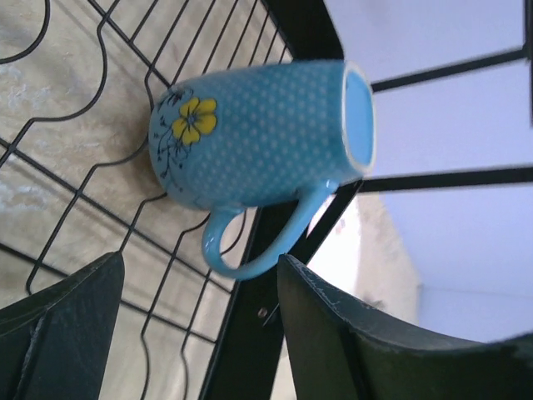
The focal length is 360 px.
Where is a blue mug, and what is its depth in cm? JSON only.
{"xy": [262, 129], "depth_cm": 16.4}
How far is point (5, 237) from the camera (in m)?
0.169
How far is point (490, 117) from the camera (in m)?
0.450
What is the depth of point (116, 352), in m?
0.208
